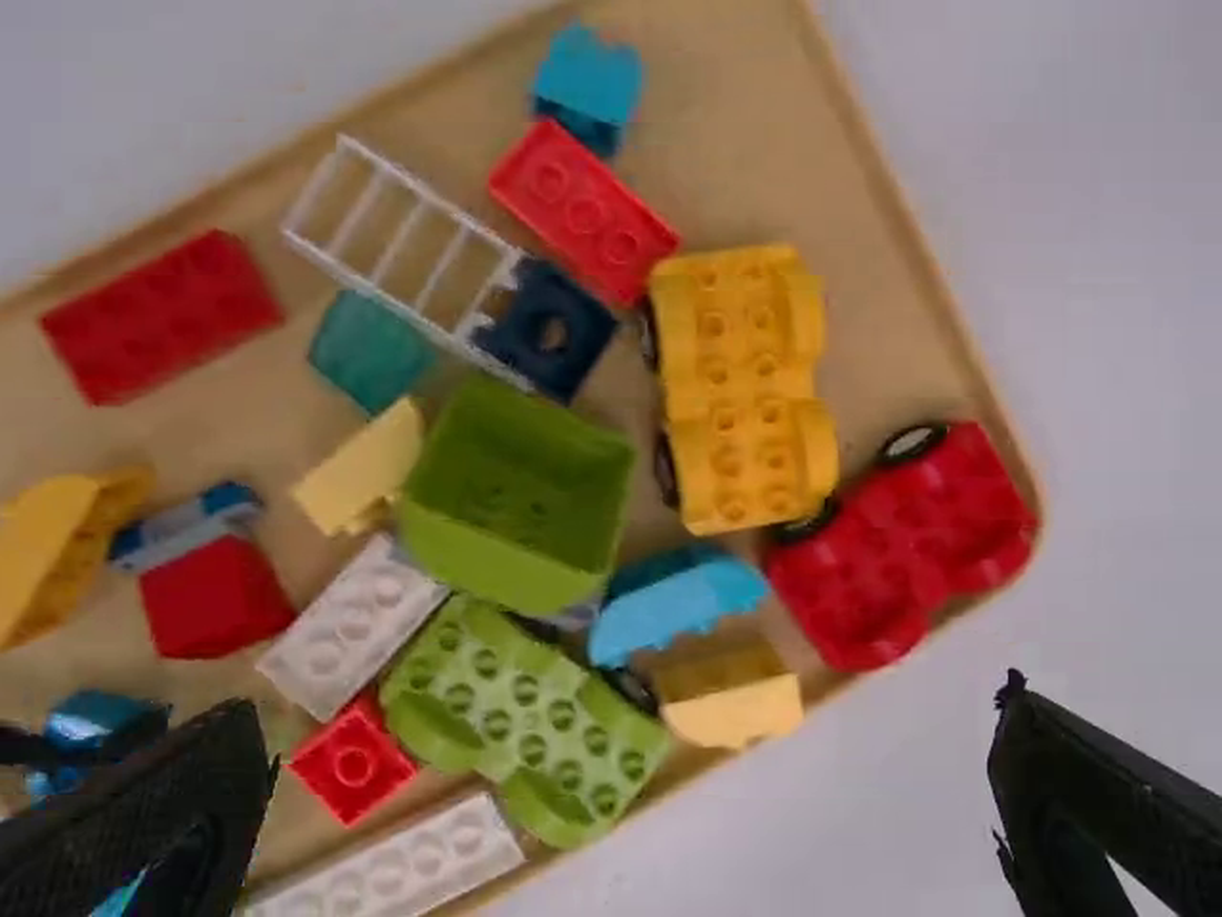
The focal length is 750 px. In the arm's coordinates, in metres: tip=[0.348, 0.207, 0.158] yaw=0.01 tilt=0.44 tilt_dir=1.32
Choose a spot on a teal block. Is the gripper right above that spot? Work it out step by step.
Teal block: at (678, 598)
Spot straight below the gripper: (580, 572)
Offset right in the image ≈ 0.035 m
Offset up in the image ≈ -0.016 m
Image right, in the arm's axes = (cos(yaw), sin(yaw)) = (cos(0.01), sin(0.01)) = (1.000, 0.010)
Image up, in the arm's axes = (-sin(yaw), cos(yaw)) = (-0.010, 1.000)
Move = offset right * image right + offset up * image up = 0.035 * (1.000, 0.010) + (-0.016) * (-0.010, 1.000) = (0.035, -0.016) m
Goal = tip + move = (0.348, 0.207) + (0.035, -0.016) = (0.383, 0.191) m
Length of the move = sqrt(0.035^2 + (-0.016)^2) = 0.038 m
Lined up (within 0.02 m)? 0.038 >= 0.02, so no
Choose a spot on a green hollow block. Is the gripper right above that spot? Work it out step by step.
Green hollow block: at (518, 488)
Spot straight below the gripper: (580, 572)
Offset right in the image ≈ -0.018 m
Offset up in the image ≈ 0.022 m
Image right, in the arm's axes = (cos(yaw), sin(yaw)) = (cos(0.01), sin(0.01)) = (1.000, 0.010)
Image up, in the arm's axes = (-sin(yaw), cos(yaw)) = (-0.010, 1.000)
Move = offset right * image right + offset up * image up = -0.018 * (1.000, 0.010) + 0.022 * (-0.010, 1.000) = (-0.018, 0.022) m
Goal = tip + move = (0.348, 0.207) + (-0.018, 0.022) = (0.330, 0.229) m
Length of the move = sqrt((-0.018)^2 + 0.022^2) = 0.028 m
Lined up (within 0.02 m)? 0.028 >= 0.02, so no
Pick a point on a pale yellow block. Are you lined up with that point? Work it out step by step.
Pale yellow block: at (730, 698)
Spot straight below the gripper: (580, 572)
Offset right in the image ≈ 0.053 m
Offset up in the image ≈ -0.052 m
Image right, in the arm's axes = (cos(yaw), sin(yaw)) = (cos(0.01), sin(0.01)) = (1.000, 0.010)
Image up, in the arm's axes = (-sin(yaw), cos(yaw)) = (-0.010, 1.000)
Move = offset right * image right + offset up * image up = 0.053 * (1.000, 0.010) + (-0.052) * (-0.010, 1.000) = (0.054, -0.051) m
Goal = tip + move = (0.348, 0.207) + (0.054, -0.051) = (0.402, 0.156) m
Length of the move = sqrt(0.054^2 + (-0.051)^2) = 0.074 m
Lined up (within 0.02 m)? 0.074 >= 0.02, so no
